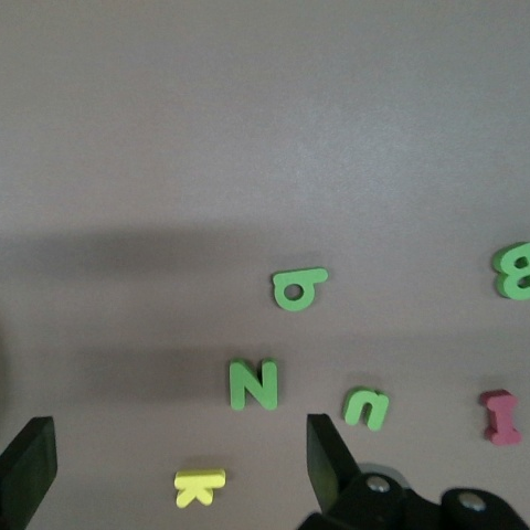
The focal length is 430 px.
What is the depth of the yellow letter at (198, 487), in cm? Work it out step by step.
True size ≈ 3.3 cm
Edges: (176, 490), (225, 485)
Size in pixels = sqrt((225 - 176)^2 + (490 - 485)^2) = 49 px
Distance = focal length * true size / size in pixels = 430 * 3.3 / 49 = 29.0 cm
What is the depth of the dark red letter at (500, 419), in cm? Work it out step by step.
True size ≈ 3.5 cm
Edges: (497, 389), (503, 445)
Size in pixels = sqrt((503 - 497)^2 + (445 - 389)^2) = 56 px
Distance = focal length * true size / size in pixels = 430 * 3.5 / 56 = 26.9 cm
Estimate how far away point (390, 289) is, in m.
0.259
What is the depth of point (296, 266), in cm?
26.2
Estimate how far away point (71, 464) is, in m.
0.291
